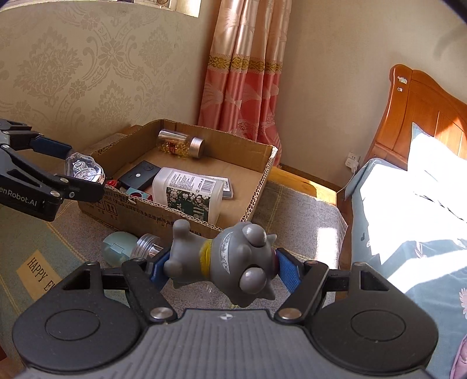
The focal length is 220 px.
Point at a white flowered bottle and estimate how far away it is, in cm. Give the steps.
Pixel: (197, 195)
Endpoints: (152, 186), (220, 203)
Span in the image = sqrt((220 - 152)^2 + (203 - 186)^2) = 70 px
Physical span ≈ 8.6 cm
Distance = focal length * physical span / span in the image = 220 * 8.6 / 70 = 27.0 cm
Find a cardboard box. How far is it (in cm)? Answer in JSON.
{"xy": [244, 161], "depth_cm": 42.5}
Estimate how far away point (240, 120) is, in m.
1.03
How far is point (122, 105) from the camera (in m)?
0.50
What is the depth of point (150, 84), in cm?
56.3
